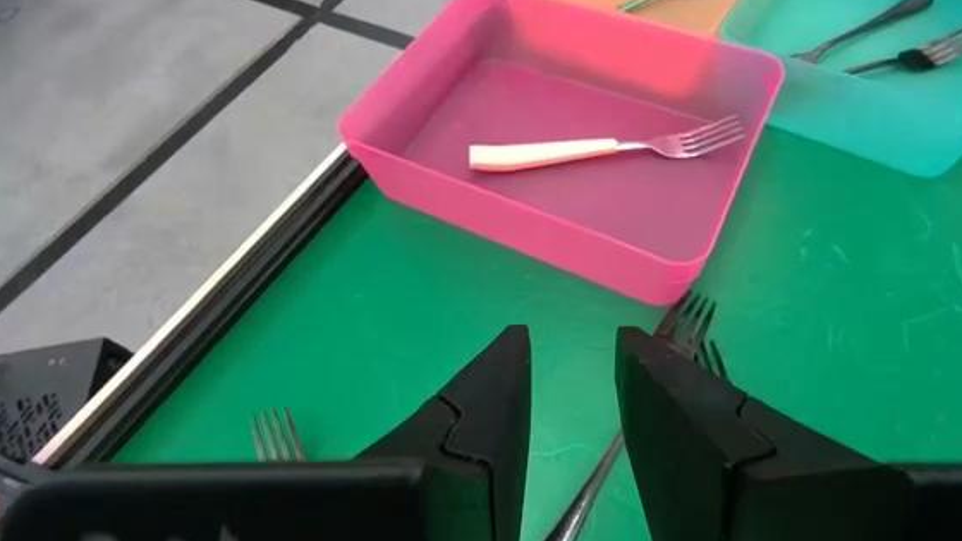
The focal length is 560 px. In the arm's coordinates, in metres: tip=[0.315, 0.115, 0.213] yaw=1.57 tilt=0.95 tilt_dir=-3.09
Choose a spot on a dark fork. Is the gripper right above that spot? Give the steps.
Dark fork: at (583, 507)
Going straight down, the gripper lands at: (573, 525)
Offset right in the image ≈ 0.006 m
Offset up in the image ≈ 0.009 m
Image right, in the arm's axes = (cos(yaw), sin(yaw)) = (cos(1.57), sin(1.57)) = (0.001, 1.000)
Image up, in the arm's axes = (-sin(yaw), cos(yaw)) = (-1.000, 0.001)
Move = offset right × image right + offset up × image up = 0.006 × (0.001, 1.000) + 0.009 × (-1.000, 0.001) = (-0.009, 0.006) m
Goal = tip + move = (0.315, 0.115) + (-0.009, 0.006) = (0.306, 0.121) m
Distance to move = √((-0.009)² + 0.006²) = 0.011 m
Lined up (within 0.02 m)? 0.011 < 0.02, so yes
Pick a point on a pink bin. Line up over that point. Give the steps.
Pink bin: at (524, 109)
Going straight down, the gripper lands at: (573, 525)
Offset right in the image ≈ -0.024 m
Offset up in the image ≈ 0.309 m
Image right, in the arm's axes = (cos(yaw), sin(yaw)) = (cos(1.57), sin(1.57)) = (0.001, 1.000)
Image up, in the arm's axes = (-sin(yaw), cos(yaw)) = (-1.000, 0.001)
Move = offset right × image right + offset up × image up = -0.024 × (0.001, 1.000) + 0.309 × (-1.000, 0.001) = (-0.309, -0.024) m
Goal = tip + move = (0.315, 0.115) + (-0.309, -0.024) = (0.006, 0.091) m
Distance to move = √((-0.309)² + (-0.024)²) = 0.310 m
Lined up already (within 0.02 m)? 0.310 ≥ 0.02, so no
